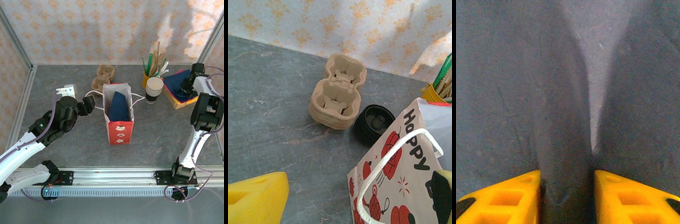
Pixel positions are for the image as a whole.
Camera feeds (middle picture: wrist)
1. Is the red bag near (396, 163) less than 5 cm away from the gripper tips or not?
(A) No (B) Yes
(A)
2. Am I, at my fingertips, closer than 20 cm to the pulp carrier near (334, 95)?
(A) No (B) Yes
(A)
